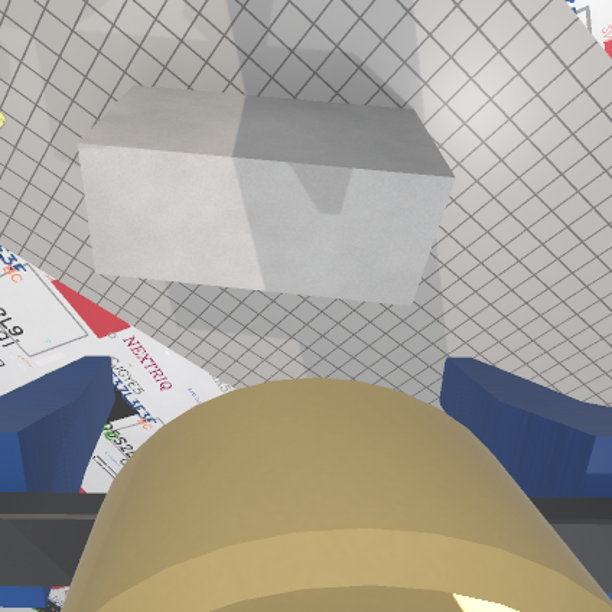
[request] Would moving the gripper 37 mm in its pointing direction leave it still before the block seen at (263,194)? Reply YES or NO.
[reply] YES
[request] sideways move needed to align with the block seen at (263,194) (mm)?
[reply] left: 2 mm
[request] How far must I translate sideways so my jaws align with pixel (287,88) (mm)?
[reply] right: 11 mm
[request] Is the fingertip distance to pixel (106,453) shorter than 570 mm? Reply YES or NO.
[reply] YES
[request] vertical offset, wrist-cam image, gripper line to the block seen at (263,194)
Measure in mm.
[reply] up: 43 mm
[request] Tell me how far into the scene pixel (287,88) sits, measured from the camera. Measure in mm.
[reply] 234 mm
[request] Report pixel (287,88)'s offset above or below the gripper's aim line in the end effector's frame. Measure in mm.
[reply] up: 85 mm
